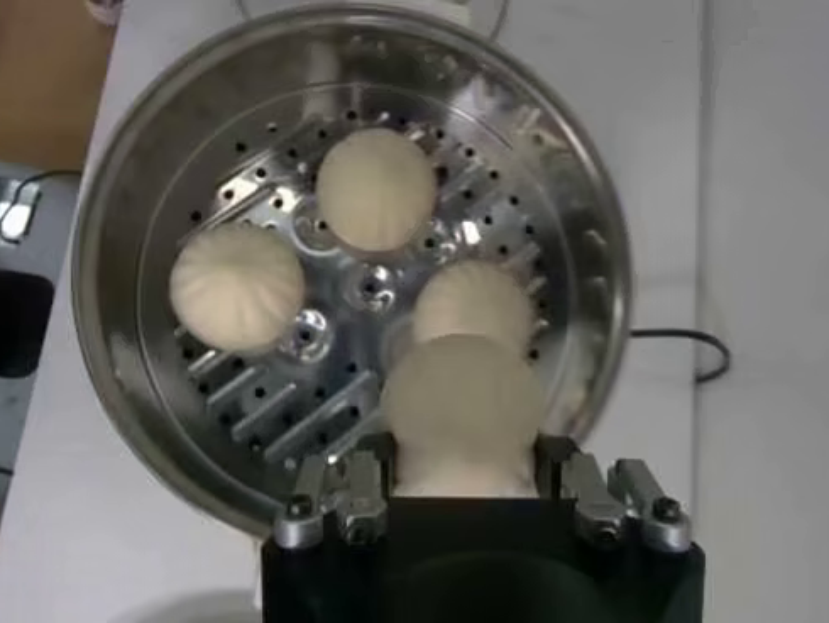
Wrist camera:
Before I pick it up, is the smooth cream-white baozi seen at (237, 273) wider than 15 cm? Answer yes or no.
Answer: No.
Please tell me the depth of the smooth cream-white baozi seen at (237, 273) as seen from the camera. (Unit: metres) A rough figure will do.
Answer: It's roughly 0.31 m from the lens.
